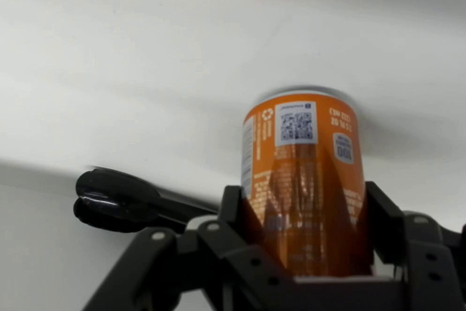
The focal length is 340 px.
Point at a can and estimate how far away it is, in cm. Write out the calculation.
Location: (302, 172)
Edges: (243, 191), (363, 177)
Size in the image = sqrt((363 - 243)**2 + (191 - 177)**2) = 121 px
Real size ~ 5.2 cm
Distance from the camera = focal length * real size / size in the image = 340 * 5.2 / 121 = 14.6 cm
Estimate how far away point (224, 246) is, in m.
0.109
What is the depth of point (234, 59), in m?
0.153
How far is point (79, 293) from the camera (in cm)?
34.2
